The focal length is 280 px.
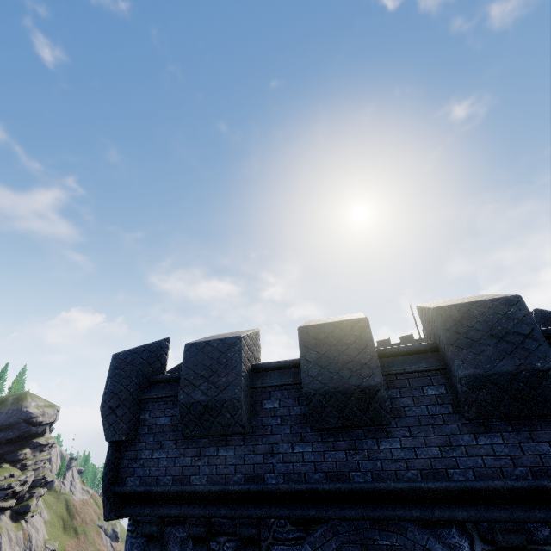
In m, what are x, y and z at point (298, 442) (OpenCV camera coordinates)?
(0.42, 3.04, 5.02)

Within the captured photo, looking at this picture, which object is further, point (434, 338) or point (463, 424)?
point (434, 338)

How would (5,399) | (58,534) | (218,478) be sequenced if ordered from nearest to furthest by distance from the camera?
(218,478) < (5,399) < (58,534)

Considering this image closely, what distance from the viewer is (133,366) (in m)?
6.50

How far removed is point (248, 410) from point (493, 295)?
513 centimetres

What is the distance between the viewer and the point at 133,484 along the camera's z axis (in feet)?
18.1

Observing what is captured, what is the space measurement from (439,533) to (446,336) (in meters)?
3.05

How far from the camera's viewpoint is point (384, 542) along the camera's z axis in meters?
5.18

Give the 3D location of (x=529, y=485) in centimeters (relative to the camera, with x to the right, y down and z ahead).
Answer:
(359, 297, 389)

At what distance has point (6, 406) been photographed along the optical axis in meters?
63.3

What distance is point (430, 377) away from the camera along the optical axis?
16.0 ft

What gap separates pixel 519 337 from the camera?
4348mm

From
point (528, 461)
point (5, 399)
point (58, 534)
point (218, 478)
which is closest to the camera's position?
point (528, 461)

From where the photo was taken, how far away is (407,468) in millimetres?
4406

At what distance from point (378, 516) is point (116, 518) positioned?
195 inches

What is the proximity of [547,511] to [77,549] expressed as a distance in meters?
115

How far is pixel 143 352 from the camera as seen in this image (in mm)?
6738

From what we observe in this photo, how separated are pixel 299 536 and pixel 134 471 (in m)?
3.43

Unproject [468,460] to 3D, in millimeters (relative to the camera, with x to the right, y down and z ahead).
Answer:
(2979, 2846, 4246)

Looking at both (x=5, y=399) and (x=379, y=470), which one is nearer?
(x=379, y=470)

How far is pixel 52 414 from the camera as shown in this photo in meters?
70.0

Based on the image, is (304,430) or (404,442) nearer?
(404,442)

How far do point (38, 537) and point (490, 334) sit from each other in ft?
329
